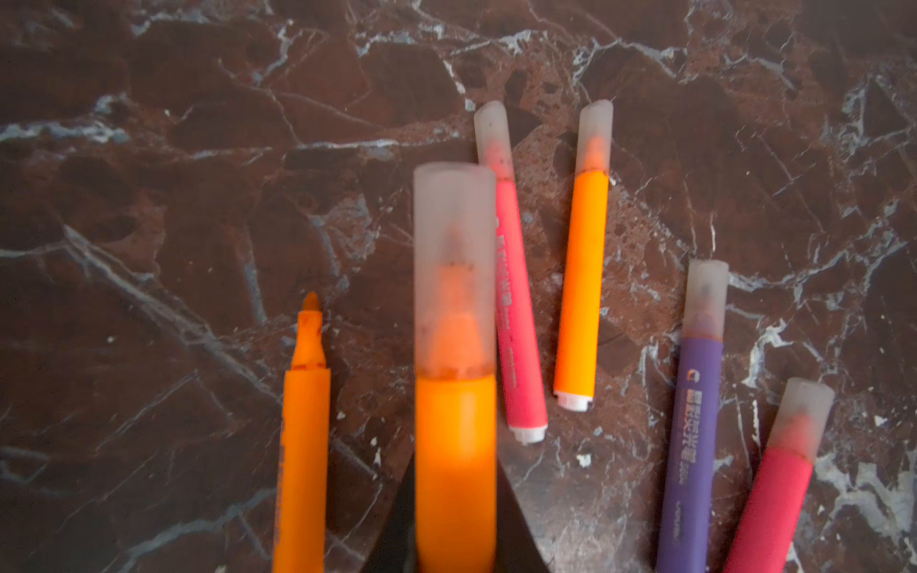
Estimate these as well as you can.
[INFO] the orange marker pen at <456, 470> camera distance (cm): 5.6
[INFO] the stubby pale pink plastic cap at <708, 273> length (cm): 3.5
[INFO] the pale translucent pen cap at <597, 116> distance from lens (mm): 154
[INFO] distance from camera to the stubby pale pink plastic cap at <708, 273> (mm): 151
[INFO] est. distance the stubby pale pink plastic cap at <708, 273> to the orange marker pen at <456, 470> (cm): 15.6
